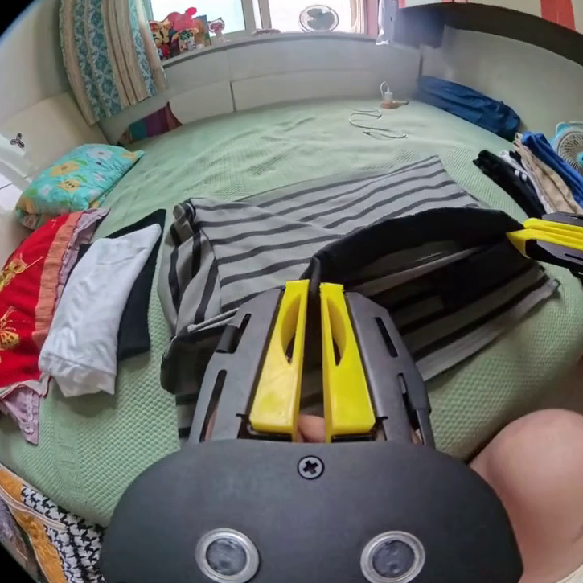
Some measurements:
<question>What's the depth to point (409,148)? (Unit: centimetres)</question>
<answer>63cm</answer>
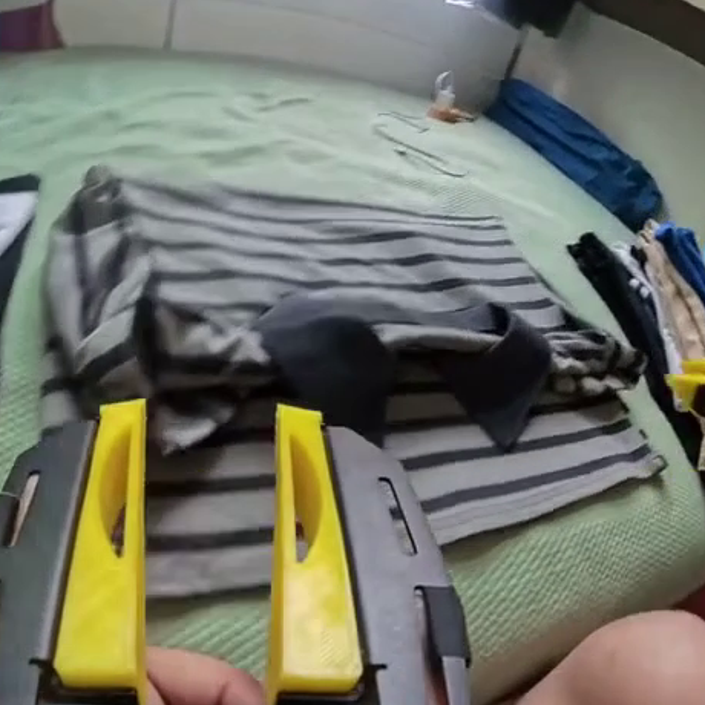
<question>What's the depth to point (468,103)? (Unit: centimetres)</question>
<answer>198cm</answer>
